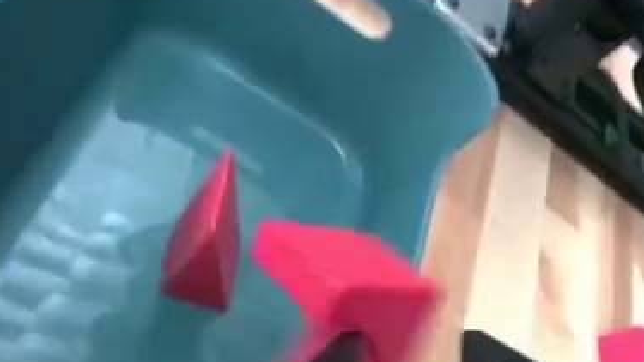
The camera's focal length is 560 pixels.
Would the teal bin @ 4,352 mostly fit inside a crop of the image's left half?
Yes
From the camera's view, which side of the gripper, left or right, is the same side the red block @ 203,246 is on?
Left
